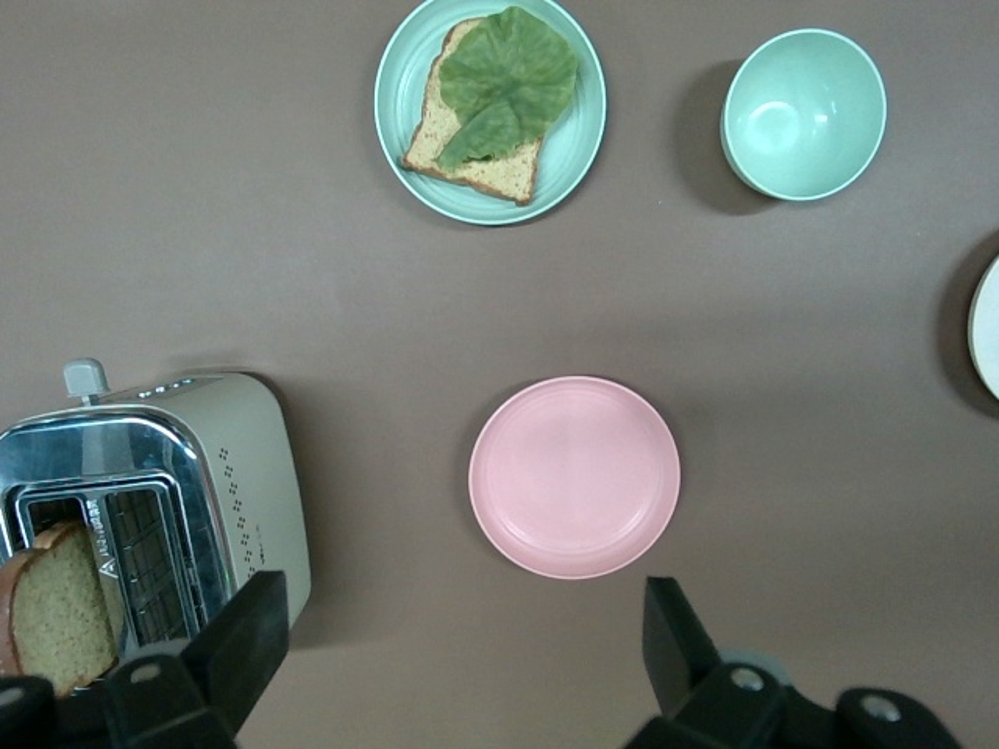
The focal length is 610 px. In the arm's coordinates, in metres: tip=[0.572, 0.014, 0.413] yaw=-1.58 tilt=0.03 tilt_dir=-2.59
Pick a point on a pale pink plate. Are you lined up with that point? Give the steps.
Pale pink plate: pixel (576, 476)
Going straight down, the gripper lands at: (486, 396)
Offset right in the picture: about 0.086 m
Offset up in the picture: about -0.081 m
Picture right, in the arm's axes = (cos(yaw), sin(yaw)) = (cos(-1.58), sin(-1.58)) = (-0.009, -1.000)
Picture up, in the arm's axes = (-sin(yaw), cos(yaw)) = (1.000, -0.009)
Move = offset right * picture right + offset up * picture up = 0.086 * (-0.009, -1.000) + (-0.081) * (1.000, -0.009) = (-0.082, -0.085) m
Goal = tip + move = (0.572, 0.014) + (-0.082, -0.085) = (0.490, -0.071) m
Length of the move = sqrt((-0.082)^2 + (-0.085)^2) = 0.118 m
Lined up (within 0.02 m)? 0.118 >= 0.02, so no
